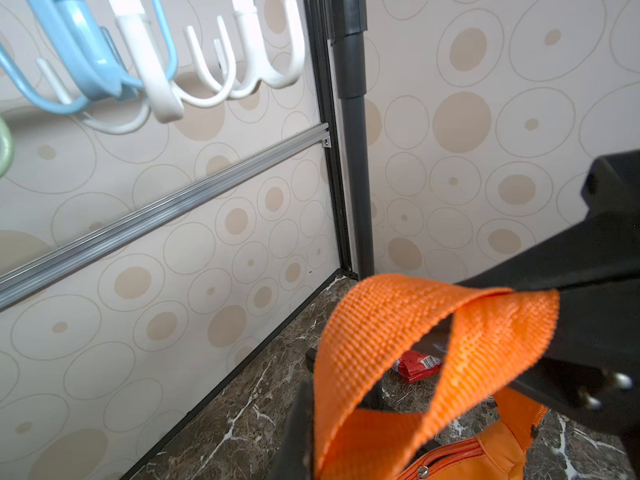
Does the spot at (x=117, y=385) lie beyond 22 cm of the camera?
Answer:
yes
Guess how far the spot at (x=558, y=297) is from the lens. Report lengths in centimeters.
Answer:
Roughly 8.2 cm from the viewpoint.
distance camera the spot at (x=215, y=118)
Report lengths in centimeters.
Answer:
I'd estimate 50.7 cm.
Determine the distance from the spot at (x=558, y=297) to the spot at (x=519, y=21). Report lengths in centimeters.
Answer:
It's about 51.1 cm.
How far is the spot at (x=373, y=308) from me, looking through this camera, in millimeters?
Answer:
The spot at (x=373, y=308) sits about 74 mm away.
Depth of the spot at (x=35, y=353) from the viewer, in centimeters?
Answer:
About 40.1 cm from the camera.
